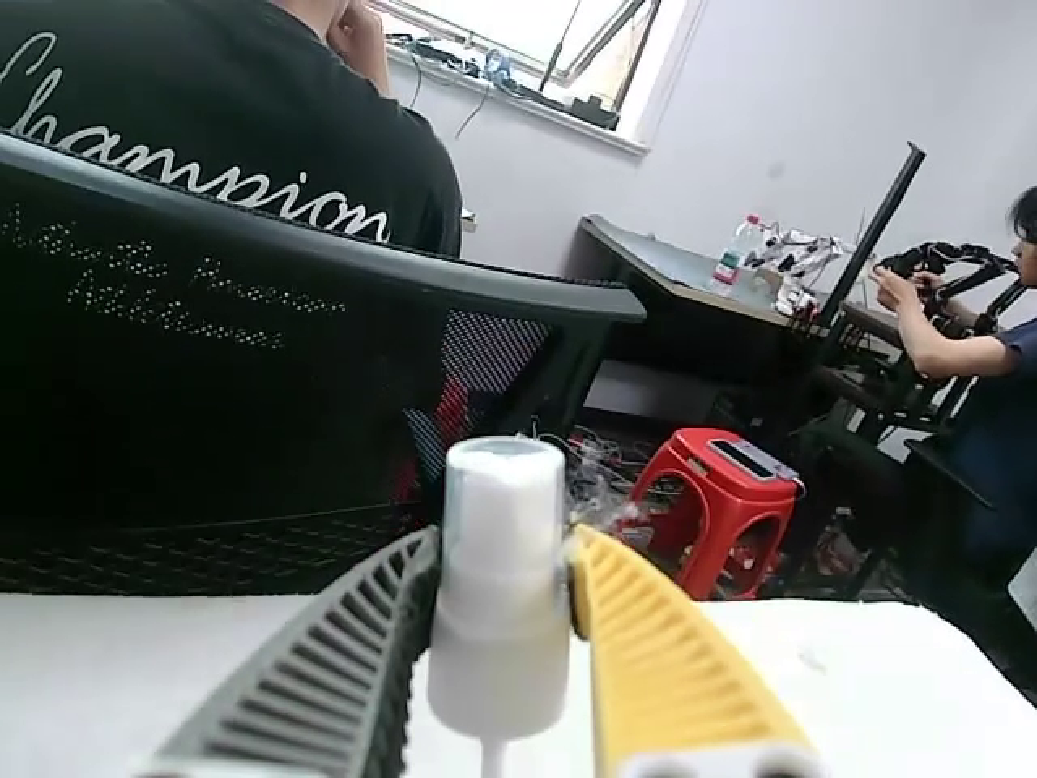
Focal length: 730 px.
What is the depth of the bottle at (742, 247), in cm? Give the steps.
Real size ≈ 20.2 cm
Edges: (713, 291), (759, 222)
Size in the image = sqrt((759 - 713)^2 + (291 - 222)^2) = 83 px
Depth = focal length * real size / size in the image = 730 * 20.2 / 83 = 177.7 cm
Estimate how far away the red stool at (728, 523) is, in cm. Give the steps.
Real size ≈ 35.5 cm
Edges: (640, 477), (776, 548)
Size in the image = sqrt((776 - 640)^2 + (548 - 477)^2) = 153 px
Depth = focal length * real size / size in the image = 730 * 35.5 / 153 = 169.4 cm
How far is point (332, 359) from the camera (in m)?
0.45
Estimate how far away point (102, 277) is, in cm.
35.1
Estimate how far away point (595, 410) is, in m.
2.33
